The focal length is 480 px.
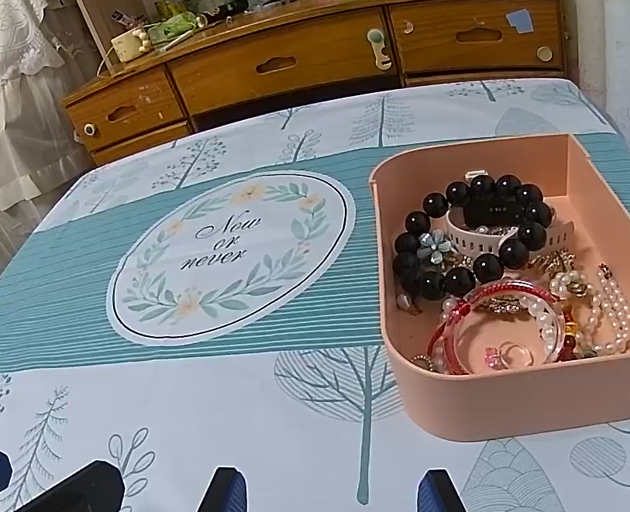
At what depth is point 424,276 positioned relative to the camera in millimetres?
239

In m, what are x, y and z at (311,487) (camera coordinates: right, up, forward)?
(-0.002, -0.098, 0.185)

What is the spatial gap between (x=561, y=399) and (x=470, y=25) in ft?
2.894

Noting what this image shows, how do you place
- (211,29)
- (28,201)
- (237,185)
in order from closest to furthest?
(237,185) → (211,29) → (28,201)

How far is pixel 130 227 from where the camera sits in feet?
1.474

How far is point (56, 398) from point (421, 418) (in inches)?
9.67

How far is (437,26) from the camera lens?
2.813 ft

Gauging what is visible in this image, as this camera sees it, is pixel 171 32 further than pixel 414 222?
Yes

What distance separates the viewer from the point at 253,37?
95.2 cm

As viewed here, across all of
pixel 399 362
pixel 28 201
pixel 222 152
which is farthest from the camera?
pixel 28 201

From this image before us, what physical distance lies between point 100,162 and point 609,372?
4.312 ft

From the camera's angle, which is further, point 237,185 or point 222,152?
point 222,152

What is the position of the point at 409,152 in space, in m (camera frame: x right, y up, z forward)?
(0.058, 0.066, 0.291)

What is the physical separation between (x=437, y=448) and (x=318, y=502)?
0.183 feet

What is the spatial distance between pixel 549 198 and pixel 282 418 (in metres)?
0.227

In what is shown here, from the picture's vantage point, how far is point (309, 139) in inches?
18.86

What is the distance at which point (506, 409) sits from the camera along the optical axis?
0.539 ft

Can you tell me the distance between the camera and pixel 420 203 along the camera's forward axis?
31.0cm

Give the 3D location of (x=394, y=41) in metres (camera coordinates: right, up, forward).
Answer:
(0.153, 0.448, 0.897)

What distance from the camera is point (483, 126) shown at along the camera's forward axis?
411mm

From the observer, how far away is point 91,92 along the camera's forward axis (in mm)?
1084

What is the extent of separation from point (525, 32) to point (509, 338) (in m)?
0.842

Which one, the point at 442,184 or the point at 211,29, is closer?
the point at 442,184
